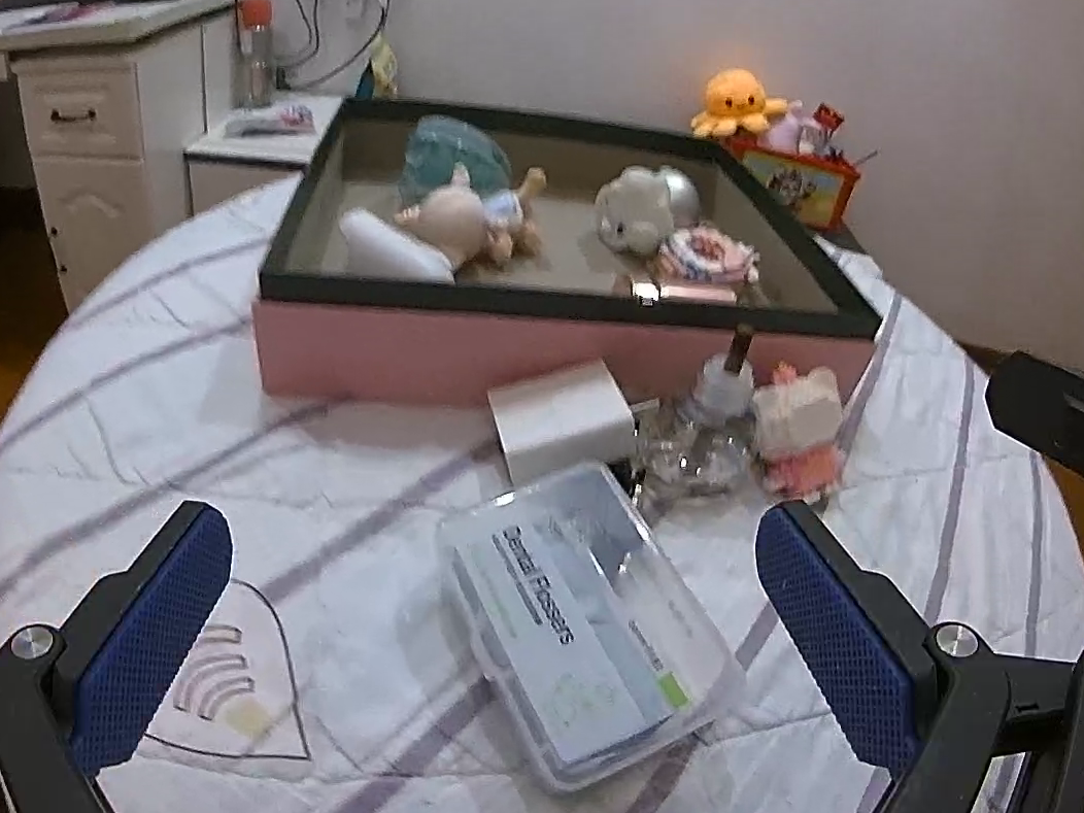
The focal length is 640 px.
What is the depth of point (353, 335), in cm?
24.2
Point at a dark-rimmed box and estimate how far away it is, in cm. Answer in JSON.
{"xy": [334, 335], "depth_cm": 24.1}
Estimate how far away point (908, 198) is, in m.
1.413
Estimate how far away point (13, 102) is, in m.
1.472
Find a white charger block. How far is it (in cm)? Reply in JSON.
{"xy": [563, 418], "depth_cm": 22.9}
